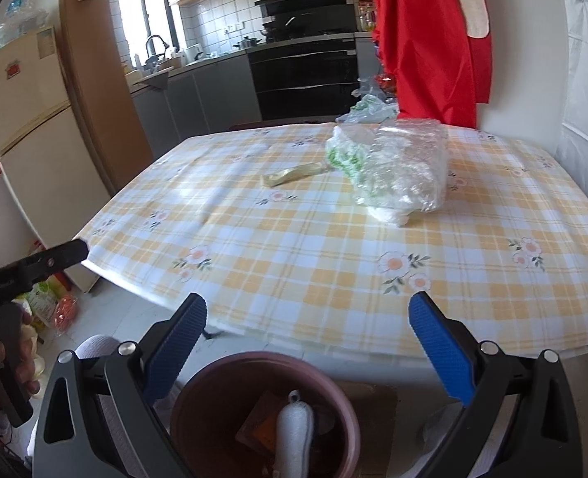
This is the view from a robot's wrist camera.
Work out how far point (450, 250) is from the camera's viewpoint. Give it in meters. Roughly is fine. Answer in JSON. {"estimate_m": 0.27}
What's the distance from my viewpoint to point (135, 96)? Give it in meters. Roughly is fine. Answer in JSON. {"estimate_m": 1.13}
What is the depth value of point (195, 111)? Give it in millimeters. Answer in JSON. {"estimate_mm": 1704}
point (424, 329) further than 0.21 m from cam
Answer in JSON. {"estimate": false}
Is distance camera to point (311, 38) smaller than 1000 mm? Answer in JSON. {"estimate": false}
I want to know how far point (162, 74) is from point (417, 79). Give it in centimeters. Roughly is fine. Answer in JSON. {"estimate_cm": 157}
